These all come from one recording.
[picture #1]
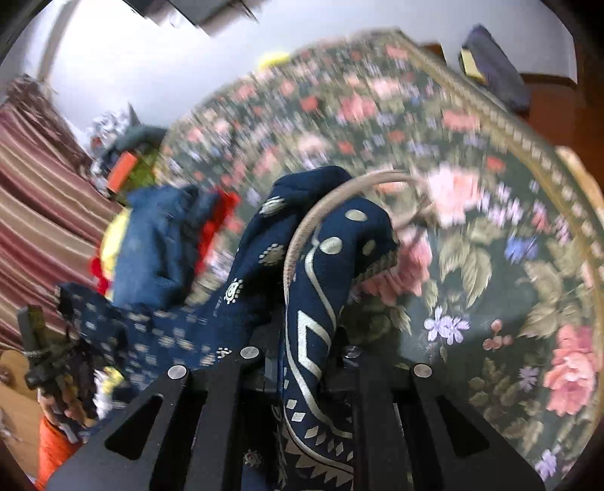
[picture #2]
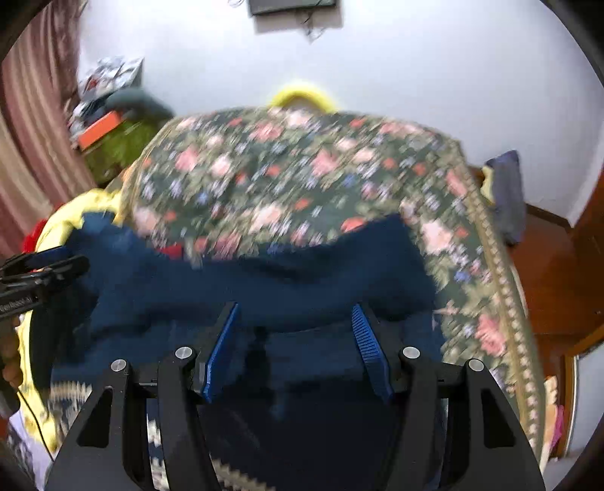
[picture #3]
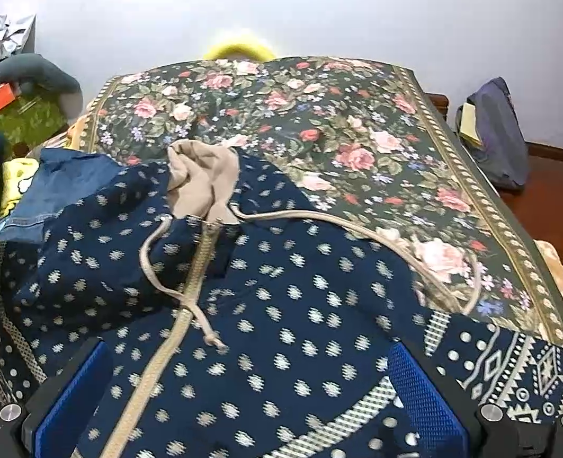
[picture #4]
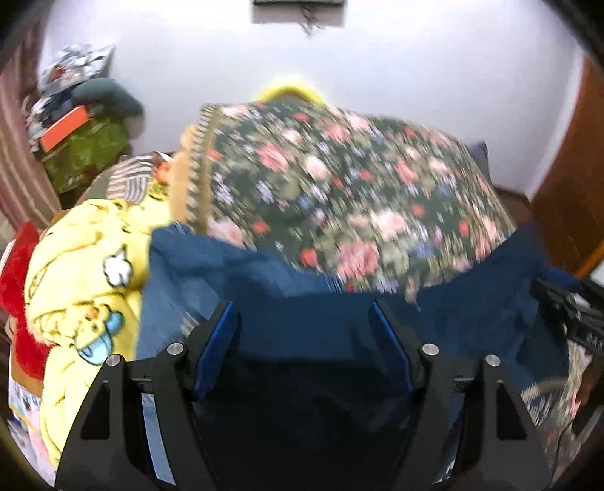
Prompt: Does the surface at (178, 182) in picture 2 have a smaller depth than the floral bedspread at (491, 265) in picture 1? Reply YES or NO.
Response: NO

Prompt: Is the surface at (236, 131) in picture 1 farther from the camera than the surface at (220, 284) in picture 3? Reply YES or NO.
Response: YES

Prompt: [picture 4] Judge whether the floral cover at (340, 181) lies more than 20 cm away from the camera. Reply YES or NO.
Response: YES

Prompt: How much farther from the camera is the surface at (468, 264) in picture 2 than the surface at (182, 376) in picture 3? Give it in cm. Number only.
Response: 4

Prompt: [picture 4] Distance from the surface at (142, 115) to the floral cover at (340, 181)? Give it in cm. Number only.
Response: 134

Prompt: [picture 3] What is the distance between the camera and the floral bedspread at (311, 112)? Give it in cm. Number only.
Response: 50

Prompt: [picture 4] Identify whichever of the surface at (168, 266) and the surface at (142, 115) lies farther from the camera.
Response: surface at (142, 115)

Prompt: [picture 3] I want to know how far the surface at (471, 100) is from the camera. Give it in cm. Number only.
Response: 121

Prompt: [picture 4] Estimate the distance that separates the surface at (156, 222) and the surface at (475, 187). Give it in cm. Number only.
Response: 61

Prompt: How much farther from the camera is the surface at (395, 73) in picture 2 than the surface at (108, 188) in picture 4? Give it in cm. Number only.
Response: 21

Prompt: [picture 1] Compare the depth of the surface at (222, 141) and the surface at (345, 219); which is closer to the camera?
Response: surface at (345, 219)

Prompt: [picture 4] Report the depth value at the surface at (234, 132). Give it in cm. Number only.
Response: 33

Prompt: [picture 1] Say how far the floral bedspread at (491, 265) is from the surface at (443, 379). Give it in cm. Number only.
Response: 8

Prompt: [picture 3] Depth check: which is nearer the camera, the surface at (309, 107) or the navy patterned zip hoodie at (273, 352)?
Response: navy patterned zip hoodie at (273, 352)

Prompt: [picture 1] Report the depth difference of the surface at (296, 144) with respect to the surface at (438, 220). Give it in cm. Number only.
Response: 13

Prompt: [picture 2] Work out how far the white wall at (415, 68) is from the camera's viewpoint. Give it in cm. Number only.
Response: 71

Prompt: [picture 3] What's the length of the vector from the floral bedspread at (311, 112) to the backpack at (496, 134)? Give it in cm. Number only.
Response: 108

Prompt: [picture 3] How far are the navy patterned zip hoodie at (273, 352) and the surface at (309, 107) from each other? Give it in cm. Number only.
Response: 41

